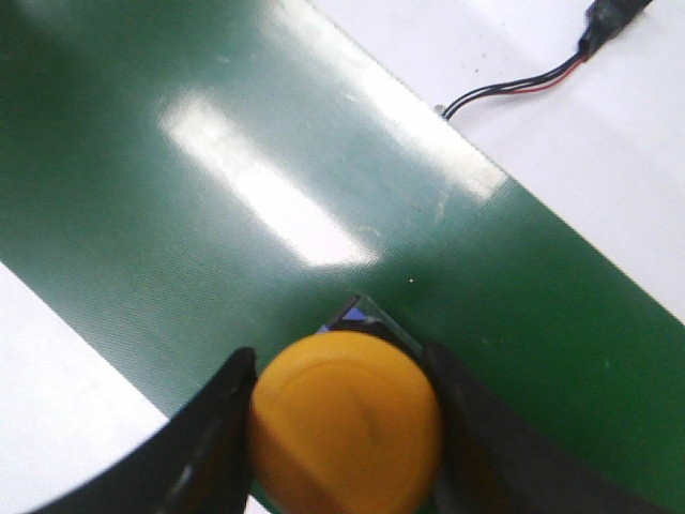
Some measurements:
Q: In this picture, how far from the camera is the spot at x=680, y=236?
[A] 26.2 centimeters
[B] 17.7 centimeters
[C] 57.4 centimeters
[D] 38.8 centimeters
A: A
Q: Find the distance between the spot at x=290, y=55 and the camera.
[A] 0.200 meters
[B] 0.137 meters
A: A
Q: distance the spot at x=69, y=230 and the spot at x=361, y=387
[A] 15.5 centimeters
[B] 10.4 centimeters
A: A
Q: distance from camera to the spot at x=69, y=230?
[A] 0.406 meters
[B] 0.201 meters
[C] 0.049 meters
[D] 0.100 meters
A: B
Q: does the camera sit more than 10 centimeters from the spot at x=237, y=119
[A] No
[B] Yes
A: B
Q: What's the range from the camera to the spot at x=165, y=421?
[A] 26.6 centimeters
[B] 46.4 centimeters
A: A
